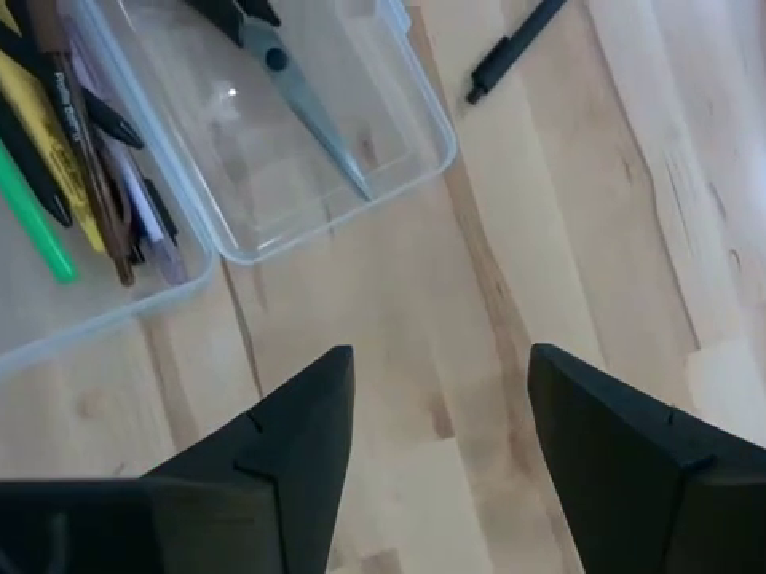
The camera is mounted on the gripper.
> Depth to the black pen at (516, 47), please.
27.6cm
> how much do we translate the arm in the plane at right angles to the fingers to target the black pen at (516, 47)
4.8cm to the right / 8.0cm up
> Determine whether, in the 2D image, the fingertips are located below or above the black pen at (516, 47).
below
